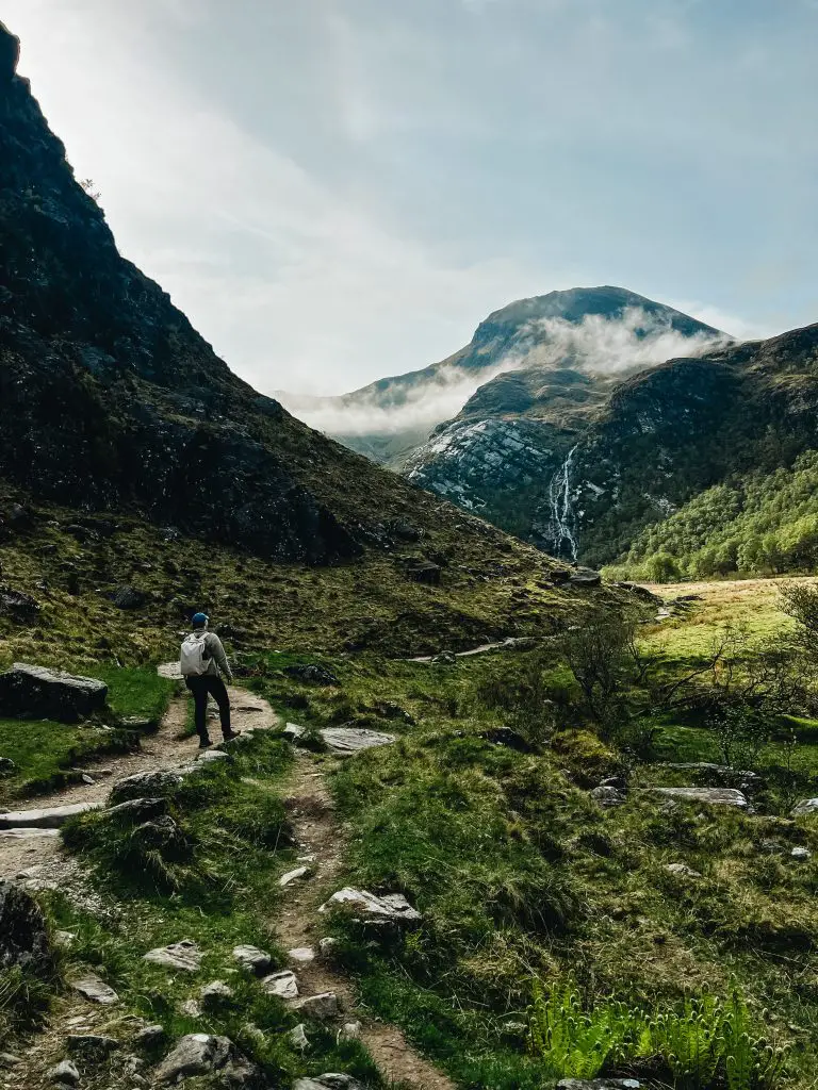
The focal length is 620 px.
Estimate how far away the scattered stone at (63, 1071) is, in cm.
524.6
